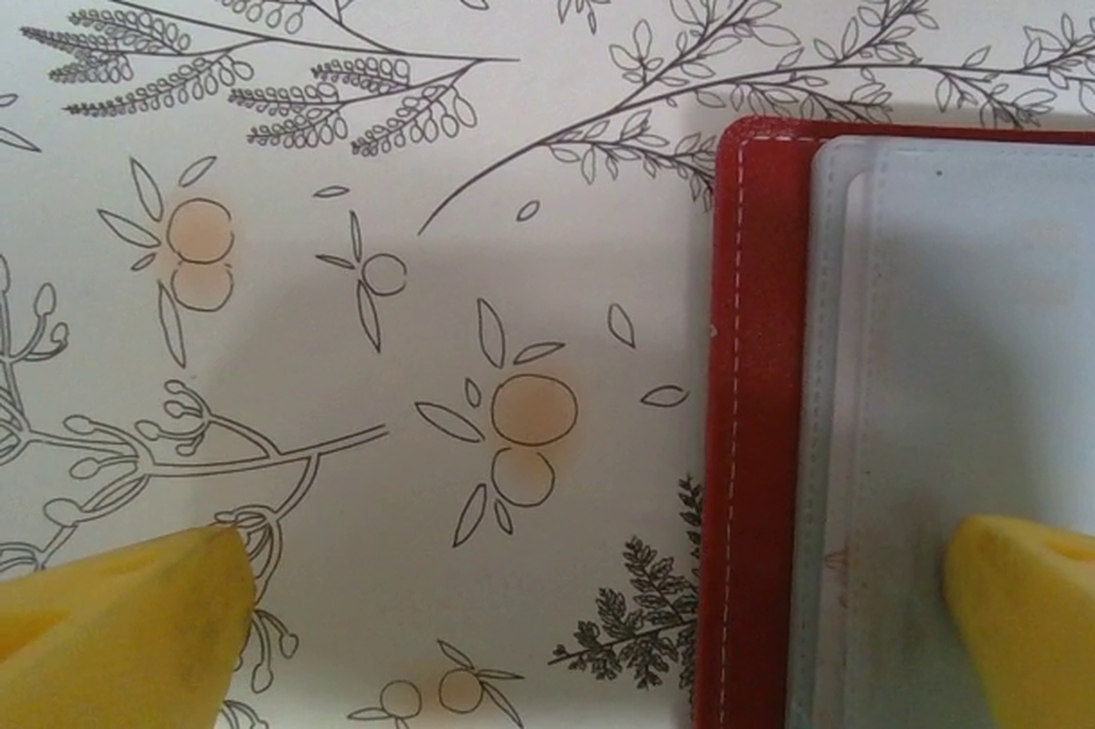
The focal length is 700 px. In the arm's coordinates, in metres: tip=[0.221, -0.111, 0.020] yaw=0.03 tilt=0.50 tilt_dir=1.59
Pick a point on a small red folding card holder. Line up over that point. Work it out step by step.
Small red folding card holder: at (766, 153)
Where the gripper would land: (594, 532)
Offset right in the picture: about 0.025 m
Offset up in the picture: about 0.053 m
Picture right, in the arm's axes = (cos(yaw), sin(yaw)) = (cos(0.03), sin(0.03)) = (1.000, 0.030)
Picture up, in the arm's axes = (-sin(yaw), cos(yaw)) = (-0.030, 1.000)
Move = offset right * picture right + offset up * picture up = 0.025 * (1.000, 0.030) + 0.053 * (-0.030, 1.000) = (0.023, 0.054) m
Goal = tip + move = (0.221, -0.111) + (0.023, 0.054) = (0.244, -0.057) m
Distance to move = sqrt(0.023^2 + 0.054^2) = 0.059 m
Lined up already (within 0.02 m)? 0.059 >= 0.02, so no
